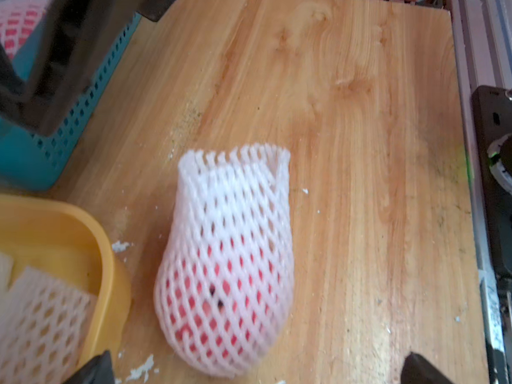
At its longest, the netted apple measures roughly 11.1 centimeters.
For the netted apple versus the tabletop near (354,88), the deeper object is the tabletop.
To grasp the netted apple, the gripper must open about 6.9 centimeters.
